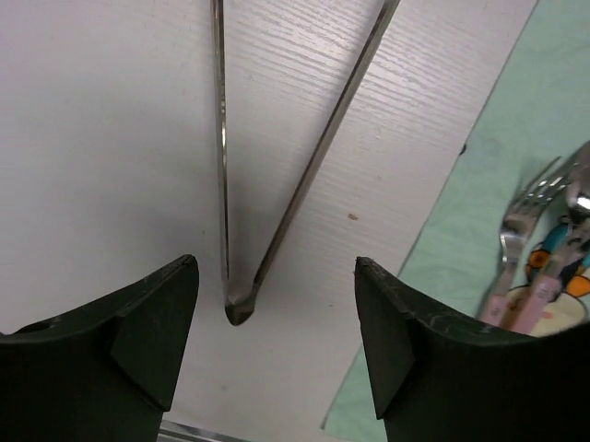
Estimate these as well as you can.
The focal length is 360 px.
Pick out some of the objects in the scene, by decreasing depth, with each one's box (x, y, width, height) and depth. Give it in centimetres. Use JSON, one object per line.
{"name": "metal tongs", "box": [212, 0, 188, 326], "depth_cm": 25.7}
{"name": "fork with pink handle", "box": [478, 157, 97, 169], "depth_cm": 24.0}
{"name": "light green cloth", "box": [324, 0, 266, 442], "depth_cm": 22.1}

